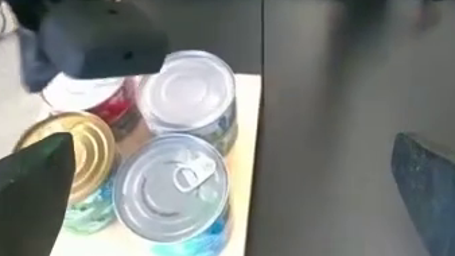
Input: Would the gold lid at column 89, row 131 sit on the right once the photo is rotated through 180 degrees?
Output: yes
Input: Suppose the gold lid at column 89, row 131 is slid to the right in the camera's view while the gripper stays still. Relative to the gripper, is the gold lid at column 89, row 131 moving toward it or away from it?
Output: toward it
